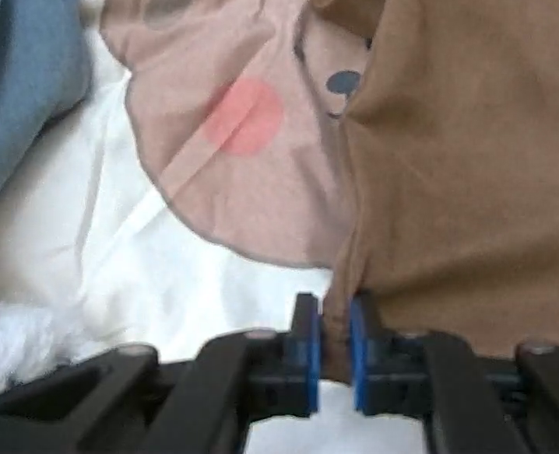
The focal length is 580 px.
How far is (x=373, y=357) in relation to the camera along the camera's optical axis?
10.3 centimetres

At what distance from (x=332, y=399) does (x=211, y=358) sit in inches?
5.49

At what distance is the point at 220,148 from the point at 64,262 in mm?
81

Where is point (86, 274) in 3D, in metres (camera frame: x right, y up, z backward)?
(-0.078, -0.020, -0.224)

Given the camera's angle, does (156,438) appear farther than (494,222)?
No

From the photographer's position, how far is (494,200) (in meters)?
0.229

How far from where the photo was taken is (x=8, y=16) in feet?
0.744

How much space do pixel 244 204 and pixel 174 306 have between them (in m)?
0.050

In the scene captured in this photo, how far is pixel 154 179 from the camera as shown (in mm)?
235

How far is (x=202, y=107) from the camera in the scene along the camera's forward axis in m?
0.242

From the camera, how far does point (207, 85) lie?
24.4cm

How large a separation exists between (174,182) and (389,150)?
3.52 inches

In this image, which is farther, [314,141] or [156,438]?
[314,141]

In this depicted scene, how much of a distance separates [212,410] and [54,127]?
7.63 inches

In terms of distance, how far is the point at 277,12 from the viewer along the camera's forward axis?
25.3cm

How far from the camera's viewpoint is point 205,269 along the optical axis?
22.9 cm

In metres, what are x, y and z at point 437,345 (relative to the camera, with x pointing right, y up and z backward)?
(0.027, -0.021, -0.097)

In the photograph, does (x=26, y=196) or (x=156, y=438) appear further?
(x=26, y=196)

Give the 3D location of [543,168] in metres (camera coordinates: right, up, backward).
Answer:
(0.118, 0.025, -0.239)

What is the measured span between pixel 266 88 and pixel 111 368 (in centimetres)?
17.8

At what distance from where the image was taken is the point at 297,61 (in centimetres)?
24.9
